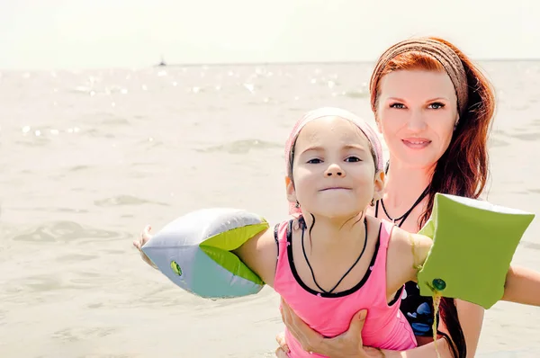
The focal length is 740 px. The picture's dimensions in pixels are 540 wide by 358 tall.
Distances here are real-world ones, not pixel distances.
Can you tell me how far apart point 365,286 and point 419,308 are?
679 millimetres

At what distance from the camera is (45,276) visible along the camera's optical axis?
5277 mm

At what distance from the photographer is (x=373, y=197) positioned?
2324 millimetres

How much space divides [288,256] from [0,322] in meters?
2.80

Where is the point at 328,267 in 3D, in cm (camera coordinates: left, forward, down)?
(-19, 232, 28)

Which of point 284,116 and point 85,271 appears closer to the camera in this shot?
point 85,271

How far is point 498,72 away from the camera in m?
54.4

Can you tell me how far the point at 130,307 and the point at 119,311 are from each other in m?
0.10

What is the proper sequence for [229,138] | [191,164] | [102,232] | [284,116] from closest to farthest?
[102,232] → [191,164] → [229,138] → [284,116]

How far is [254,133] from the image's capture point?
12.9m

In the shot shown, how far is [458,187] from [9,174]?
23.8 feet

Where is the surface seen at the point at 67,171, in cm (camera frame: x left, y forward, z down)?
(256, 930, -10)

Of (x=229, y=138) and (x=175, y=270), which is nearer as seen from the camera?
(x=175, y=270)

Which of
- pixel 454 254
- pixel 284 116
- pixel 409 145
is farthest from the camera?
pixel 284 116

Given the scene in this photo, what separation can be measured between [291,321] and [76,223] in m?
4.52

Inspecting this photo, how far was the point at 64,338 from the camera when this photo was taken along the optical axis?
14.1 feet

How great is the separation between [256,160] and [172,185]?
1.96 m

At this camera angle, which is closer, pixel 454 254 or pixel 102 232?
pixel 454 254

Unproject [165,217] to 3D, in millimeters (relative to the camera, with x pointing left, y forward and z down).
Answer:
(985, 6938, 359)

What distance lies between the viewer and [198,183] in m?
8.37

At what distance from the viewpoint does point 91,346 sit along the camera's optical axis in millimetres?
4203

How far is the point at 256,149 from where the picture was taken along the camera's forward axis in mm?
10945

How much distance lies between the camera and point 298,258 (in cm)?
236
